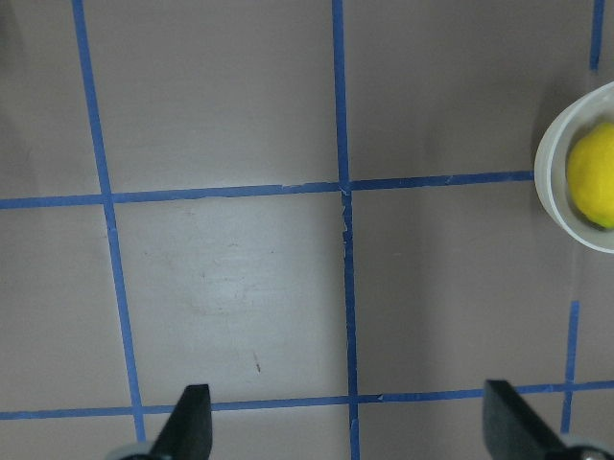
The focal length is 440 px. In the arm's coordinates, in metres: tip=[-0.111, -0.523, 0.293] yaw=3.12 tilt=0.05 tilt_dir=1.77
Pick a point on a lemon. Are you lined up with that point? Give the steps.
Lemon: at (591, 157)
Going straight down, the gripper lands at: (320, 239)
Gap right in the image: about 0.242 m
Gap up in the image: about 0.077 m
Image right, in the arm's axes = (cos(yaw), sin(yaw)) = (cos(3.12), sin(3.12)) = (-1.000, 0.022)
Image up, in the arm's axes = (-sin(yaw), cos(yaw)) = (-0.022, -1.000)
Move = gap right * image right + gap up * image up = 0.242 * (-1.000, 0.022) + 0.077 * (-0.022, -1.000) = (-0.244, -0.072) m
Target = tip + move = (-0.111, -0.523) + (-0.244, -0.072) = (-0.355, -0.595) m
Distance to move = sqrt((-0.244)^2 + (-0.072)^2) = 0.254 m
Lined up (within 0.02 m)? 0.254 >= 0.02, so no
